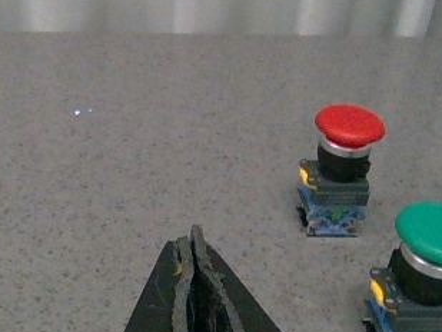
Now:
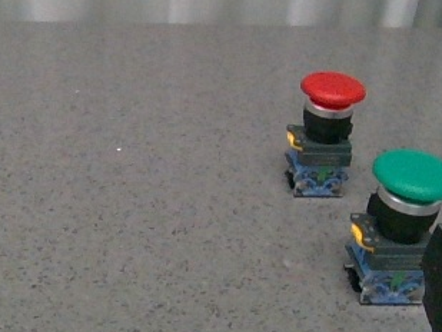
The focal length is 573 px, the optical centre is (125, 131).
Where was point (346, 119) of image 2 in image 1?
[364, 157]
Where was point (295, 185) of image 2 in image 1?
[308, 223]
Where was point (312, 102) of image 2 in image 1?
[328, 140]
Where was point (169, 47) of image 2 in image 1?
[173, 60]
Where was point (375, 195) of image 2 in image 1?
[398, 252]
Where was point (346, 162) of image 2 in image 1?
[363, 201]
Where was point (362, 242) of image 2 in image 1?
[383, 303]
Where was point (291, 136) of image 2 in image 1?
[304, 173]
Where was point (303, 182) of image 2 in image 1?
[317, 221]
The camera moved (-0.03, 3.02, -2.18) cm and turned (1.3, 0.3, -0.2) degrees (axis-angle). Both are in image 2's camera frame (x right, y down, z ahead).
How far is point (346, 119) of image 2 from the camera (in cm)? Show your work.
Same point in image 1: (364, 157)
Lens distortion: small
Without the rotation = (364, 157) rotated by (-1.3, -0.3, 0.2) degrees = (361, 171)
Parallax in y = 171 - 119 = 52 px
Pixels from centre = 171 - 131 = 40 px
Depth = (focal length × move down - pixels from centre × move ahead) / parallax = (573 × 3.02 - 40 × (-2.18)) / 52 = (1730.46 - (-87.2)) / 52 = 1817.66 / 52 = 35.0 cm
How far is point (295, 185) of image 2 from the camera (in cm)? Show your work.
Same point in image 1: (308, 223)
Lens distortion: small
Without the rotation = (308, 223) rotated by (-1.3, -0.3, 0.2) degrees = (305, 237)
Parallax in y = 237 - 185 = 52 px
Pixels from centre = 237 - 131 = 106 px
Depth = (focal length × move down - pixels from centre × move ahead) / parallax = (573 × 3.02 - 106 × (-2.18)) / 52 = (1730.46 - (-231.08)) / 52 = 1961.54 / 52 = 37.7 cm
